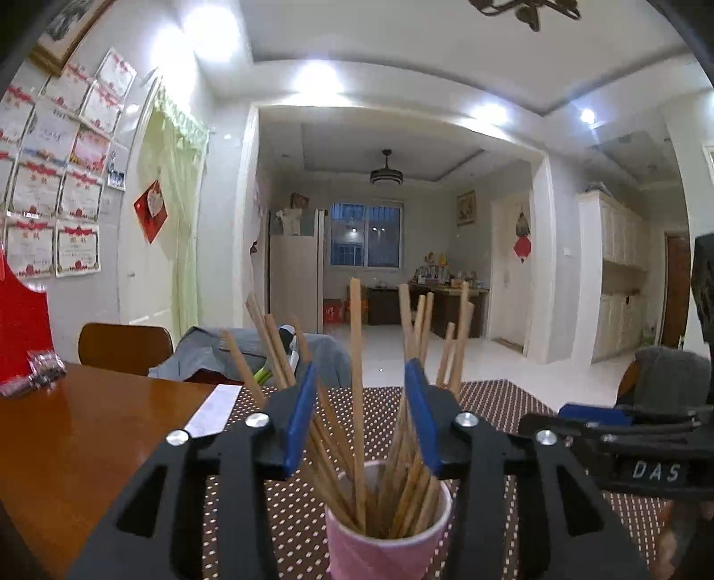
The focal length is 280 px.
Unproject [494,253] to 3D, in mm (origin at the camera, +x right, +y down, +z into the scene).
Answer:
(1933, -649, 3568)

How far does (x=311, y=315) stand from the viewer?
364.4 centimetres

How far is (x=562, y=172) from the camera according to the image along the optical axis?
7.745 ft

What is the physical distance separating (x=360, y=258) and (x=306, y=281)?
152.1 cm

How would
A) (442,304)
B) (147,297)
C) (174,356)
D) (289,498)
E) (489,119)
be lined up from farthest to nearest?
1. (442,304)
2. (489,119)
3. (147,297)
4. (174,356)
5. (289,498)

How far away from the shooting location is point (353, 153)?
355.7cm

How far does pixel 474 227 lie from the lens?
4.09 metres

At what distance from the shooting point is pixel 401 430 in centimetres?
17.8

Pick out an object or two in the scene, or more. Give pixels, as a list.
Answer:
- table [89, 437]
- pink cup [387, 542]

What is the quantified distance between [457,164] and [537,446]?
4.42 m

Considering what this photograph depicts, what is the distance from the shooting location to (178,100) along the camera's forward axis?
1128mm

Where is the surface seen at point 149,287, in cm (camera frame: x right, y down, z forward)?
(-132.0, -6.9, 135.9)

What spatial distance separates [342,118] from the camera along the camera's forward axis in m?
2.15

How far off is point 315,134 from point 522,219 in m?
2.93

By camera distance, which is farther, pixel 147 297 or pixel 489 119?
pixel 489 119

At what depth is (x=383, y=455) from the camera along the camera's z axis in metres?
0.32

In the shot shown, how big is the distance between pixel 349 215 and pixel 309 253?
153.5 cm

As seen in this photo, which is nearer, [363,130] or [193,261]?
[193,261]
